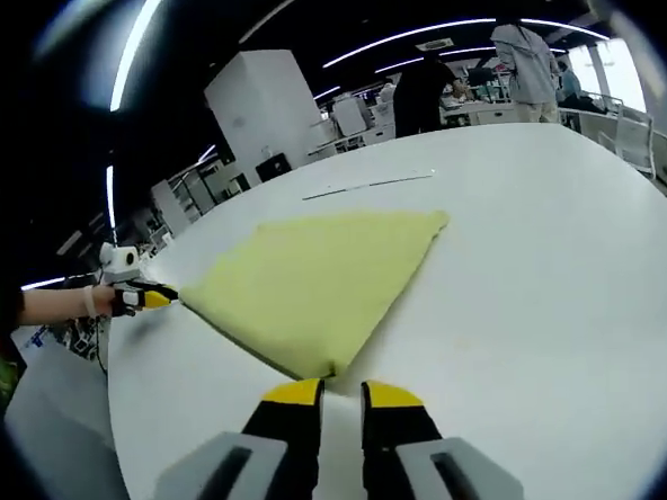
does the garment at (314, 280) sit closer to the lens than the strip at (370, 185) does
Yes
Depth-wise, which is further back, pixel (319, 118) or pixel (416, 151)?
Pixel (319, 118)
For my depth test, please say which of pixel (170, 221) and pixel (394, 168) is the farther object.
Pixel (170, 221)
Range to pixel (256, 169)? Give it in cm.
Approximately 274.4 cm
camera to pixel (185, 326) distance pls
Give it in cm.
Approximately 25.4 cm
How far back from the lens is pixel (259, 99)? Give it in cm.
Approximately 231.9 cm
how far between the strip at (370, 185) and the garment at (314, 280)
Give it in cm.
Approximately 27.6 cm
